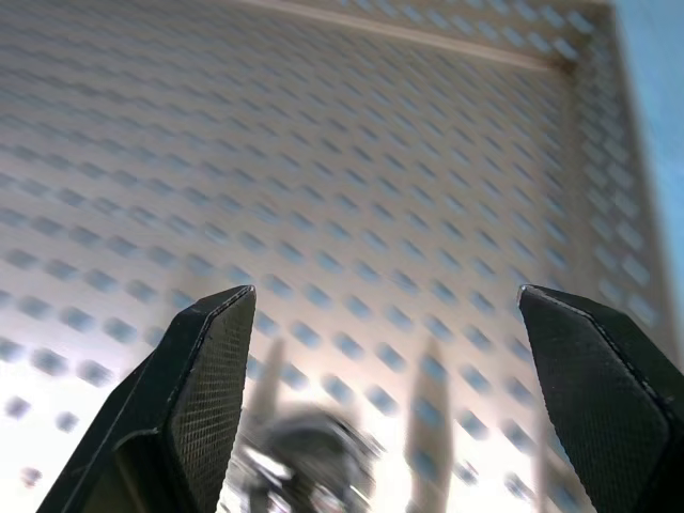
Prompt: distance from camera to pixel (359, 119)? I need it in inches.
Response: Roughly 7.9 in from the viewpoint.

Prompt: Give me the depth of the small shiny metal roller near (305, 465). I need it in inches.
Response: Roughly 4.7 in.

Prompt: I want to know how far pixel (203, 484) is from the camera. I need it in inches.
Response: About 2.5 in from the camera.

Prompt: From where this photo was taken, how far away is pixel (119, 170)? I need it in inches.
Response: It's 6.7 in away.

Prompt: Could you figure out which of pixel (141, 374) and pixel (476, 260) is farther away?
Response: That would be pixel (476, 260).

